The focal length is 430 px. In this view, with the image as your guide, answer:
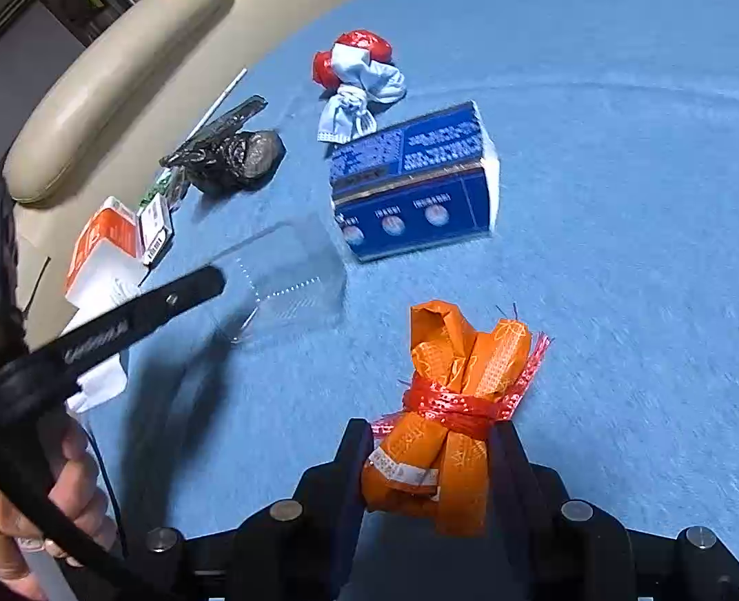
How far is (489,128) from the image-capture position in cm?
24.2

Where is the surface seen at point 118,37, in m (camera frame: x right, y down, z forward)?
(-0.402, -0.402, 0.475)

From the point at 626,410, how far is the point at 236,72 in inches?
29.85

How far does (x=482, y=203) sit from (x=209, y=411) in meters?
0.200

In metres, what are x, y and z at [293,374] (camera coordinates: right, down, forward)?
(-0.042, 0.039, 0.225)

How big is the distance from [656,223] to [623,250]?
0.073 feet

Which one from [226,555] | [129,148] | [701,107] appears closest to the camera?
[226,555]

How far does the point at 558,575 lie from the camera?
0.181 feet

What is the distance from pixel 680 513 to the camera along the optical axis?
0.101 meters

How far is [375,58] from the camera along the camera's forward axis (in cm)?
33.2

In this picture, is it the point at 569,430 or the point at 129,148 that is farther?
the point at 129,148

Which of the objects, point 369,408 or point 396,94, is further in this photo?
point 396,94

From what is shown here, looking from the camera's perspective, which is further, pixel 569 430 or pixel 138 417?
pixel 138 417

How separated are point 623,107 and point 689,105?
0.042 meters

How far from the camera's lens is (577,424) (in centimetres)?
13.8

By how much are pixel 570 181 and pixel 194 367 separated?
0.264 meters

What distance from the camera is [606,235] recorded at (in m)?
0.168

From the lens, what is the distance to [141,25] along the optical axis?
48.8 cm

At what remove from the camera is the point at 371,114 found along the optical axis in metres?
0.315

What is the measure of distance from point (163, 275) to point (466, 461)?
36.2 centimetres

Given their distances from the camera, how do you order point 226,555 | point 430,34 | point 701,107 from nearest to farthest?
point 226,555
point 701,107
point 430,34

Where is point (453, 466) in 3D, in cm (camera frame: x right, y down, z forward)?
(2.2, 4.4, 10.4)

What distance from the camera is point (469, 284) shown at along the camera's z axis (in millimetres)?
194
